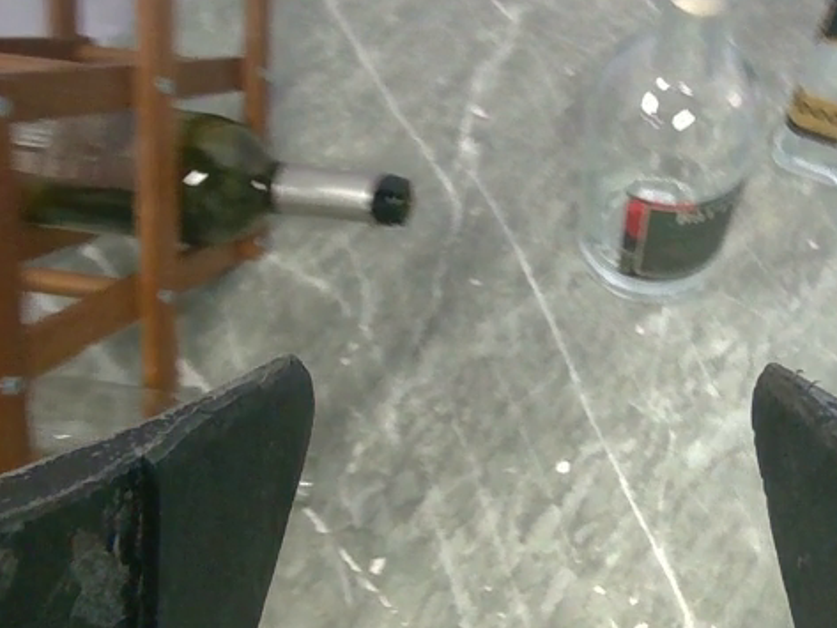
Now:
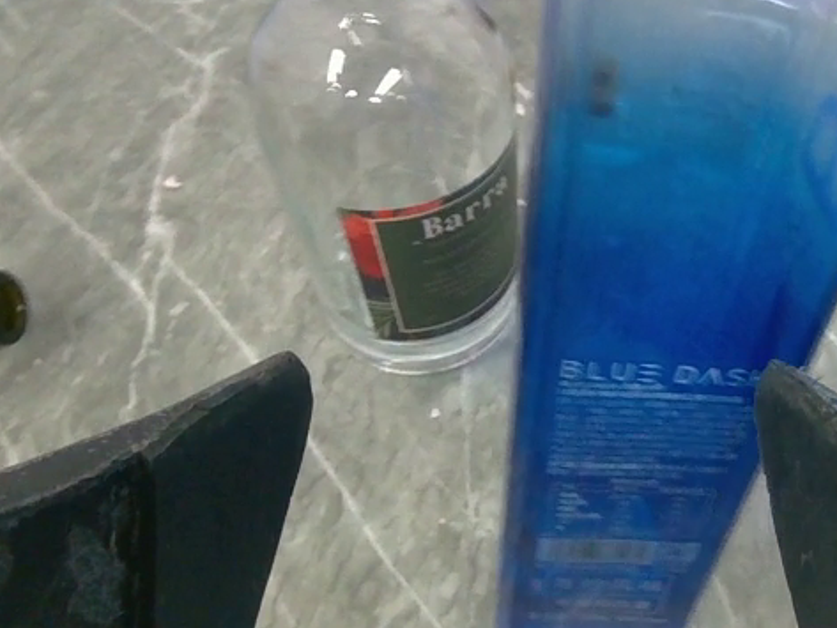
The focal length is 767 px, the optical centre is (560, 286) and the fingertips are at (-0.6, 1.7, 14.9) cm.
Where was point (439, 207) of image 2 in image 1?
[692, 208]
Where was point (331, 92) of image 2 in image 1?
[646, 120]
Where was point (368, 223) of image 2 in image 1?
[644, 207]
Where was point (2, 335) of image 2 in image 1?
[399, 218]
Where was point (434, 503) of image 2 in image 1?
[629, 390]
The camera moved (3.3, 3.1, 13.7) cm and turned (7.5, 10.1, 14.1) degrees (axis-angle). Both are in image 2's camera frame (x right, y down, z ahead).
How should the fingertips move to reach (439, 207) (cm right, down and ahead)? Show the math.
In image 1: (692, 208)
Lens distortion: small
Without the rotation = (692, 208) rotated by (-7.5, -10.1, -14.1) degrees = (546, 296)
Shift in x = 546 - 439 = 107 px
Pixels from centre = 546 - 560 = -14 px
Depth = (focal length * move right - pixels from centre * move ahead) / shift = (767 * 3.3 - (-14) * 13.7) / 107 = (2531.1 - (-191.8)) / 107 = 2722.9 / 107 = 25.4 cm
Right of the camera = (x - centre x) * depth / focal length = (439 - 560) * 25.4 / 767 = -4.0 cm
Down from the camera = (y - centre y) * depth / focal length = (207 - 286) * 25.4 / 767 = -2.6 cm
Offset = (right, down, depth) - fingertips = (-4.0, -2.6, 25.4) - (-0.6, 1.7, 14.9) = (-3.4, -4.3, 10.5) cm
If I closed now, would that point be between the fingertips? no
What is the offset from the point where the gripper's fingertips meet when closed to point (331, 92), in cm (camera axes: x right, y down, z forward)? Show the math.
In image 1: (646, 120)
Lens distortion: small
Without the rotation = (646, 120) rotated by (-7.5, -10.1, -14.1) degrees = (481, 223)
Shift in x = 481 - 331 = 150 px
Pixels from centre = 481 - 560 = -79 px
Depth = (focal length * move right - pixels from centre * move ahead) / shift = (767 * 3.3 - (-79) * 13.7) / 150 = (2531.1 - (-1082.3)) / 150 = 3613.4 / 150 = 24.1 cm
Right of the camera = (x - centre x) * depth / focal length = (331 - 560) * 24.1 / 767 = -7.2 cm
Down from the camera = (y - centre y) * depth / focal length = (92 - 286) * 24.1 / 767 = -6.1 cm
Offset = (right, down, depth) - fingertips = (-7.2, -6.1, 24.1) - (-0.6, 1.7, 14.9) = (-6.6, -7.8, 9.2) cm
If I closed now, would that point be between the fingertips? no
